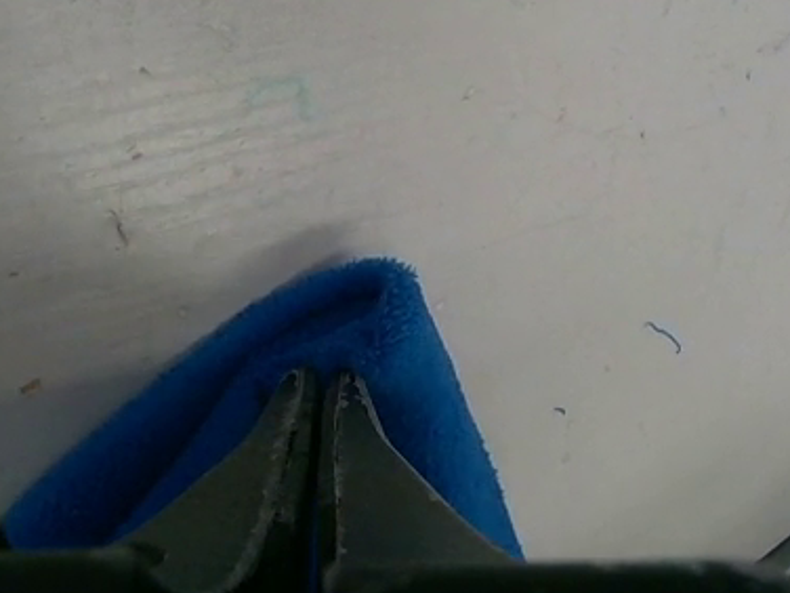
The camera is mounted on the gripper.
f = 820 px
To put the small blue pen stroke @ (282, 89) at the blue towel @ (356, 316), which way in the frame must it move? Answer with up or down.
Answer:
down
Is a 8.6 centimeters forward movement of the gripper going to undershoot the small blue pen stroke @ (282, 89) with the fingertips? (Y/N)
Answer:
N
